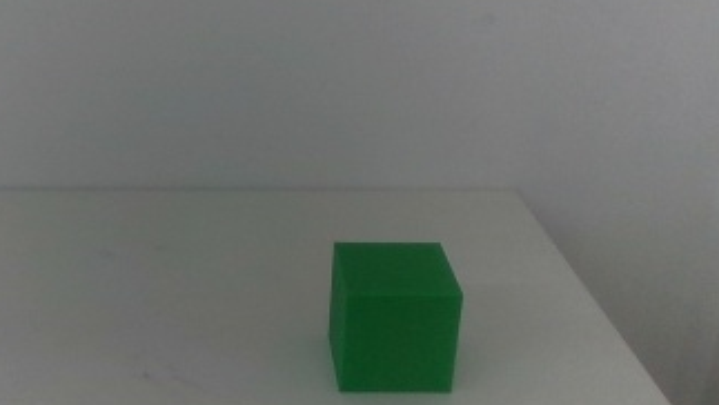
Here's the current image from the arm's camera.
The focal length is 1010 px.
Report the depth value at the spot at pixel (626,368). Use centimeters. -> 50.5 cm
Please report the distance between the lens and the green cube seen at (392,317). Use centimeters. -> 43.9 cm
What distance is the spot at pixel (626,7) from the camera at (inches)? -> 26.2 in
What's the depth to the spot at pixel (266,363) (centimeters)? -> 47.0 cm
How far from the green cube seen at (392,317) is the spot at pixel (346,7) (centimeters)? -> 25.8 cm
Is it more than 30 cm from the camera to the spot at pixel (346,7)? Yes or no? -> yes
